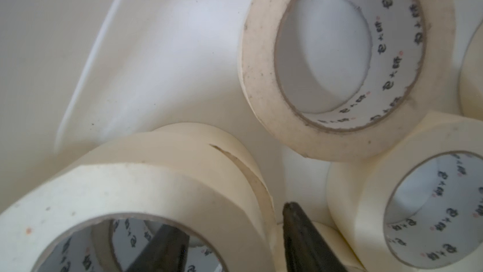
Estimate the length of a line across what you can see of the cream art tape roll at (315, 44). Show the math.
Physical span ≈ 12.2 cm
Edges: (242, 36), (450, 59)
Span in the image = sqrt((450 - 242)^2 + (59 - 36)^2) = 209 px
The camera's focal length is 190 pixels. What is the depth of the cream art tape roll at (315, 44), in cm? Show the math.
Depth = focal length * physical span / span in the image = 190 * 12.2 / 209 = 11.1 cm
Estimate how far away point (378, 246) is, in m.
0.132
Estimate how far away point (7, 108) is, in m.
0.126
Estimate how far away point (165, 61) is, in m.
0.130
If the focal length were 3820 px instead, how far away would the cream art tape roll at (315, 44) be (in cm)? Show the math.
Depth = focal length * physical span / span in the image = 3820 * 12.2 / 209 = 223.0 cm
